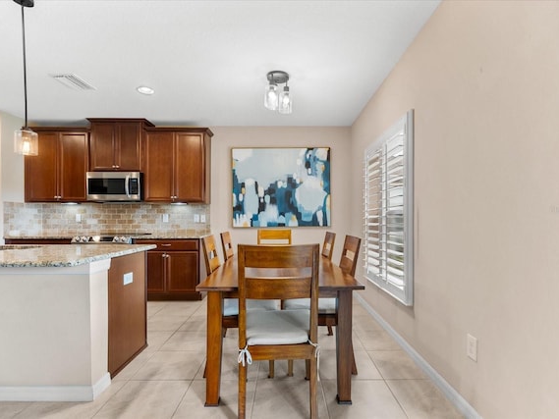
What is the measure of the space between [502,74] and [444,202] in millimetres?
802

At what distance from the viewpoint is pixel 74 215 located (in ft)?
15.8

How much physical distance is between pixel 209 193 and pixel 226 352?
2605 millimetres

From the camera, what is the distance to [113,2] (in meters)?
2.05

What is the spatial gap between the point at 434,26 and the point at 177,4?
1.71 m

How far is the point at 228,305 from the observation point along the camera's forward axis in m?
2.14

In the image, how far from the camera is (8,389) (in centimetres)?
194

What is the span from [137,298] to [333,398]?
5.53 feet

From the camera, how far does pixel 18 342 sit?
6.38ft

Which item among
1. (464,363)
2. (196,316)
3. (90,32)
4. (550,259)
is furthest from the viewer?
(196,316)

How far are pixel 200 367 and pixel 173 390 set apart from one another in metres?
0.33

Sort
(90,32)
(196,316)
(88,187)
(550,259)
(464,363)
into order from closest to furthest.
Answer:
(550,259) → (464,363) → (90,32) → (196,316) → (88,187)

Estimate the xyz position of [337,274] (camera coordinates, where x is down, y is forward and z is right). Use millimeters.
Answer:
(437, 2175, 389)

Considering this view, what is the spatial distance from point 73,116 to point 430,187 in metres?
4.56

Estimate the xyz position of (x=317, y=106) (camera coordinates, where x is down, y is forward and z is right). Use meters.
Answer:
(-1.27, 3.98, 0.47)

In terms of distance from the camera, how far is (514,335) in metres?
1.45

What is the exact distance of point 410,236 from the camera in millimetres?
2539

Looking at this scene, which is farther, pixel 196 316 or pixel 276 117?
pixel 276 117

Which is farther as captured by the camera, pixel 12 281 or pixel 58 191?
pixel 58 191

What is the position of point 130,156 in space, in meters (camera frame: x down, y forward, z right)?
(-0.73, 4.40, -2.07)

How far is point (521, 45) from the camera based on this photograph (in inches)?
55.3

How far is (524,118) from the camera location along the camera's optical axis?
139cm

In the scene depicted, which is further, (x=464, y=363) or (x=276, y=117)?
(x=276, y=117)
